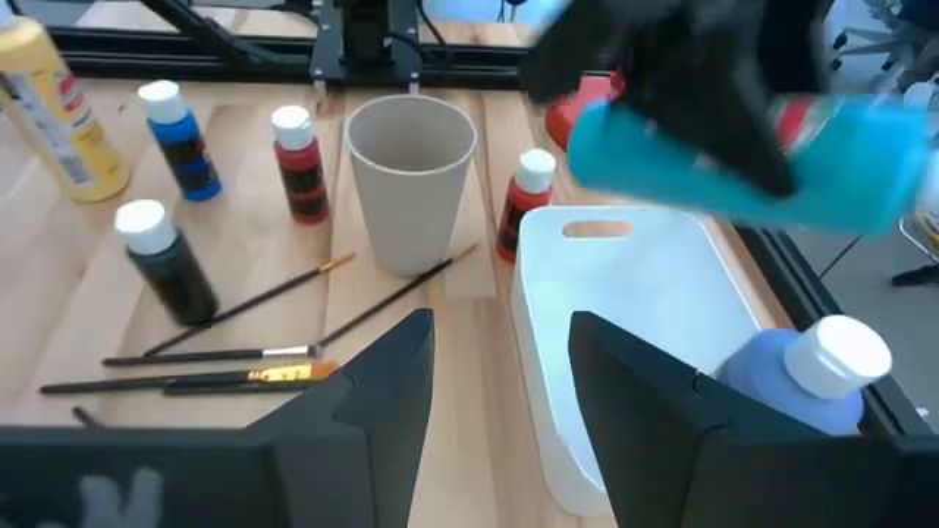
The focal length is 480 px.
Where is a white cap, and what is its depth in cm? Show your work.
Pixel: (837, 358)
Edges: (807, 390), (869, 329)
Apparent size = √((869 - 807)² + (390 - 329)²) = 87 px
Physical size ≈ 3.4 cm
Distance from the camera = focal length · physical size / apparent size = 480 · 3.4 / 87 = 18.8 cm
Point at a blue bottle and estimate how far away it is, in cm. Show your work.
Pixel: (170, 119)
Edges: (152, 83), (209, 197)
Apparent size = √((209 - 152)² + (197 - 83)²) = 127 px
Physical size ≈ 10.0 cm
Distance from the camera = focal length · physical size / apparent size = 480 · 10.0 / 127 = 37.8 cm
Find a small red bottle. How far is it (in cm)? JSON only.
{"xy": [530, 185], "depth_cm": 35.0}
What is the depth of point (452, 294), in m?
0.385
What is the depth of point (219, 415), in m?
0.307
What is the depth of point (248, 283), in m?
0.371
